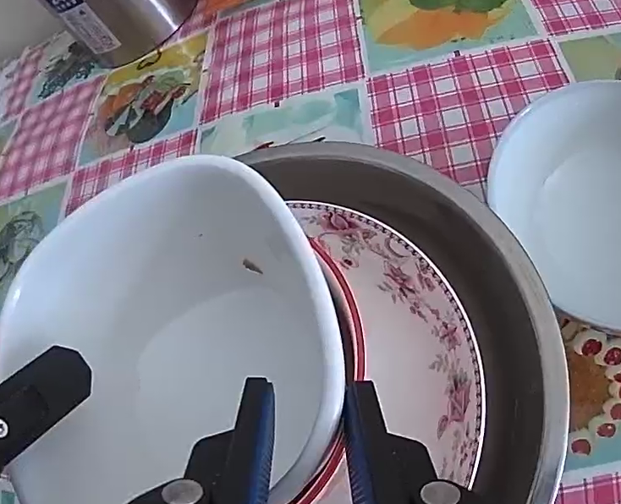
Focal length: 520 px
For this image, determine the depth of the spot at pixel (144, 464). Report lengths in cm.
about 15.5 centimetres
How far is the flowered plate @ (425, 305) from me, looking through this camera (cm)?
about 19.3 centimetres
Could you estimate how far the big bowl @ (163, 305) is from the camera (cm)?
about 18.0 centimetres
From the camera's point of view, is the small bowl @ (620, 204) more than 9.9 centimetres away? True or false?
true
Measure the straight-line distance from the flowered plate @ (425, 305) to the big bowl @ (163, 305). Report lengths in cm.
about 9.7 centimetres
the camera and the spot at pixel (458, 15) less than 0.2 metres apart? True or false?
false
